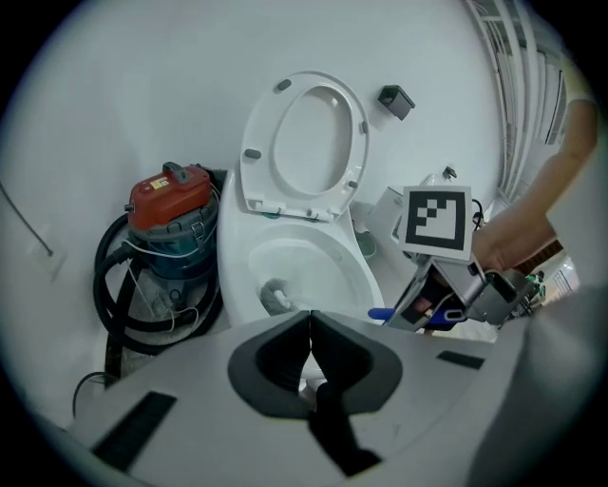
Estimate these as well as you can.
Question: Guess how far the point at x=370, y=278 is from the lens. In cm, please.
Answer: I'd estimate 38.1 cm.

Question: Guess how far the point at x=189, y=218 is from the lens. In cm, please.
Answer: I'd estimate 35.5 cm.

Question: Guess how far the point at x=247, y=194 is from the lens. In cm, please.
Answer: I'd estimate 34.1 cm.

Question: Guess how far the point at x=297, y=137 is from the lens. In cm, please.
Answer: I'd estimate 33.4 cm.

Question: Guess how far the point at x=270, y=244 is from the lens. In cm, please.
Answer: I'd estimate 43.1 cm.

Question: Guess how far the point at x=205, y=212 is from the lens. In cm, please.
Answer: I'd estimate 40.3 cm.

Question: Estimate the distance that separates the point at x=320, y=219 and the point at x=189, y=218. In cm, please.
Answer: I get 41.2 cm.

